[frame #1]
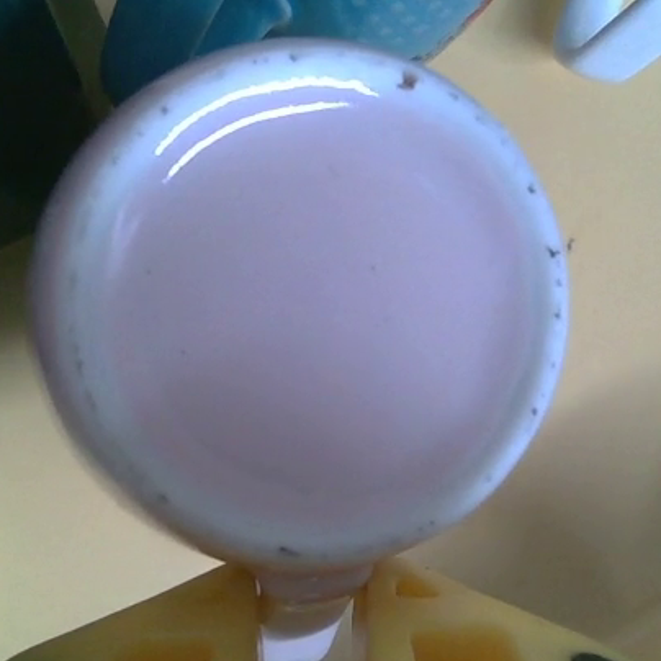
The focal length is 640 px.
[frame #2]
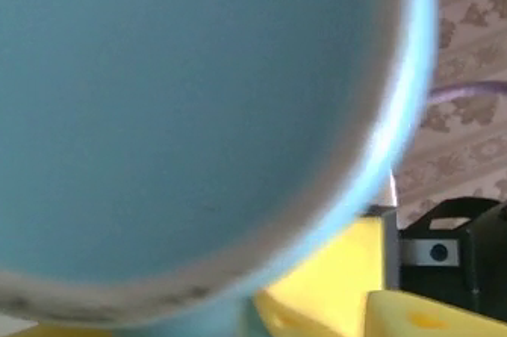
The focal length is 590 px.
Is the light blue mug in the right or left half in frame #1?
left
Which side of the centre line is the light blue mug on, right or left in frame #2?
left
